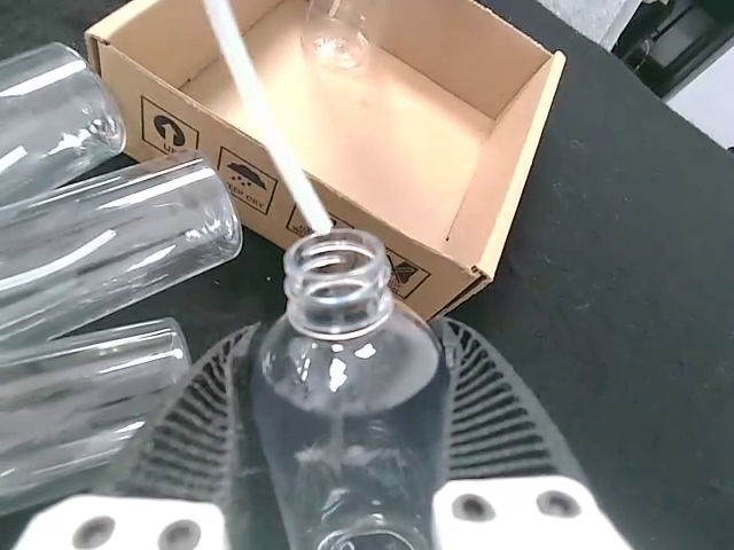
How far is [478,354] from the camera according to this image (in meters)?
0.113

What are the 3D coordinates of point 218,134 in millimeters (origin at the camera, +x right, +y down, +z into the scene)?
(-52, -50, 189)

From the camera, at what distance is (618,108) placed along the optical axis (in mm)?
370

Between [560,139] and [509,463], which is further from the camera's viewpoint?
[560,139]

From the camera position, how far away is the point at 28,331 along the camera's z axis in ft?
0.553

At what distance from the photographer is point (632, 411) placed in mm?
242

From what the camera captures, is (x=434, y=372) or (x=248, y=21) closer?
(x=434, y=372)

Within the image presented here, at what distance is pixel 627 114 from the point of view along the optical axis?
370mm

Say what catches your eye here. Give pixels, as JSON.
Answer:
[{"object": "open bottle", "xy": [344, 389]}, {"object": "tube", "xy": [260, 120]}]

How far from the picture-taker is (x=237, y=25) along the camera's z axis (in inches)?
10.42

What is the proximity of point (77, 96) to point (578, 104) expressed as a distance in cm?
30.2

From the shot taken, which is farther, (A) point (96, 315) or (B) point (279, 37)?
(B) point (279, 37)

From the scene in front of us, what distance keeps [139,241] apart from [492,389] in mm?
136

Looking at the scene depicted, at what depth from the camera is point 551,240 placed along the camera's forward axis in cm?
27.9

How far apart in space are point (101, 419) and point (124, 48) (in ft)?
0.423

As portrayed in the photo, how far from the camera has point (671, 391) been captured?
257 millimetres

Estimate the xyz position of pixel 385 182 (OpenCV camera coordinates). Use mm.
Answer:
(12, -45, 264)

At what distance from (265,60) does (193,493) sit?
0.795 ft
